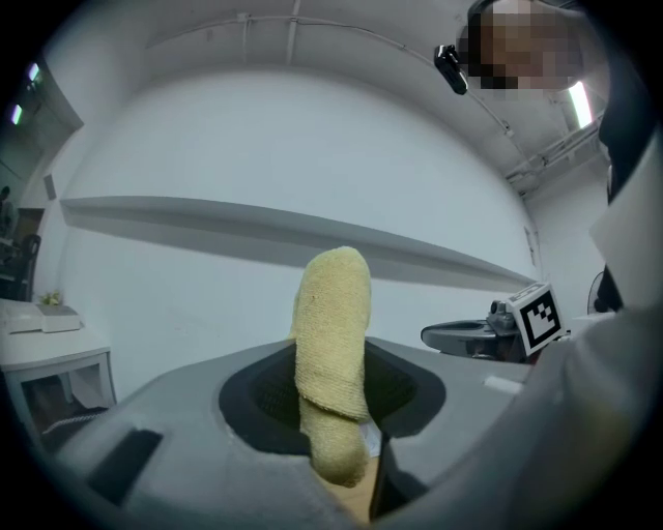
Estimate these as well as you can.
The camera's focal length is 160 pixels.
**If I'm looking through this camera, how far away is point x=364, y=171?
A: 59.6 centimetres B: 200.6 centimetres C: 109.4 centimetres D: 32.5 centimetres**
A

**If I'm looking through this camera, how far away is point x=293, y=184?
A: 208.7 centimetres B: 420.3 centimetres C: 103.7 centimetres D: 51.5 centimetres**
D

**If I'm looking through this camera, how far away is point x=232, y=156?
A: 6.2 centimetres B: 24.6 centimetres C: 12.4 centimetres D: 49.0 centimetres**
D

**If I'm looking through this camera, how far away is point x=285, y=401?
A: 11.1 centimetres B: 7.3 centimetres**
B

